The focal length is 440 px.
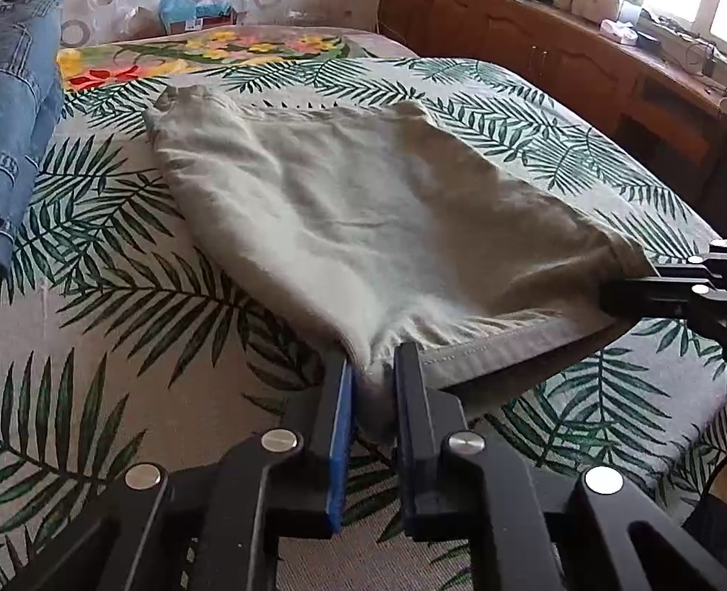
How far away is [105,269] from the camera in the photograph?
0.646 feet

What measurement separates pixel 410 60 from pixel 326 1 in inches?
70.58

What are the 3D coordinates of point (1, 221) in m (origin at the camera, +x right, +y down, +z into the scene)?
(-0.178, -0.030, 0.163)

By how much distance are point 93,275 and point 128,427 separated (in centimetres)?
8.7

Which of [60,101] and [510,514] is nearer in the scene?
[510,514]

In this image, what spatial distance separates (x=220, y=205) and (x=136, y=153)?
0.131m

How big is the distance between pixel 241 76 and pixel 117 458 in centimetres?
34.8

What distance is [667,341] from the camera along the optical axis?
0.711ft

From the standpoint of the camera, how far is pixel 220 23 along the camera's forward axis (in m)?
1.529

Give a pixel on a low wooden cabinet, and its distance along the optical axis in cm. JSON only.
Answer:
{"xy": [540, 46], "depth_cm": 128.3}

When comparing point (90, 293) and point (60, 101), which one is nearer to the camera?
point (90, 293)

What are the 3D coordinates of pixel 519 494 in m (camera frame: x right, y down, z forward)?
(0.025, 0.033, 0.064)

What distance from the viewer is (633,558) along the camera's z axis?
4.8 cm

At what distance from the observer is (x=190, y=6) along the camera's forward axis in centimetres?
150.6

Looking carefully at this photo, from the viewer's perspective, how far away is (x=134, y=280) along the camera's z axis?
0.196 meters

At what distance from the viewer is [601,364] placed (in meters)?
0.201

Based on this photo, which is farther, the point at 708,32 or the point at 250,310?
the point at 708,32

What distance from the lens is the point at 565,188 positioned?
309mm
